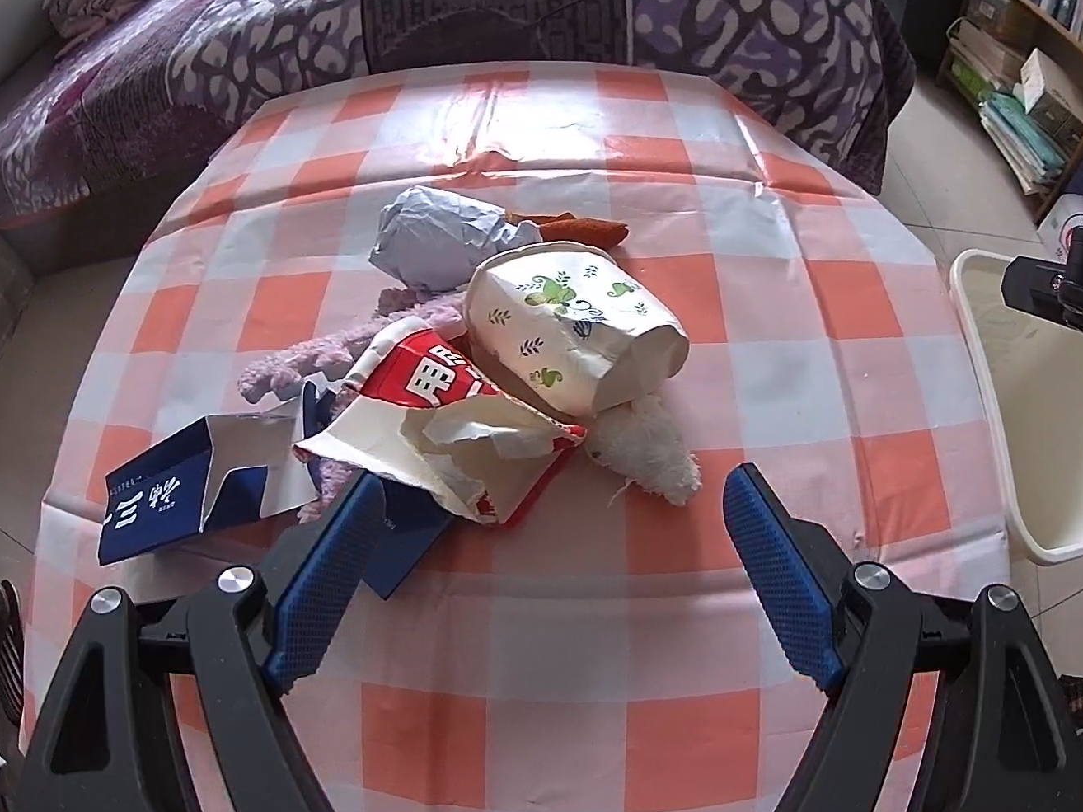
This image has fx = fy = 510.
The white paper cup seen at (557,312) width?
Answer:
Close to 9.0cm.
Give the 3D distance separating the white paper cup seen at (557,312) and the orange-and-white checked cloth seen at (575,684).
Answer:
Just about 15.1cm.
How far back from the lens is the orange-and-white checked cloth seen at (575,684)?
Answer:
17.1cm, roughly.
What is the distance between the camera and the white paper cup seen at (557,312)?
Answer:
The depth is 19.4cm.
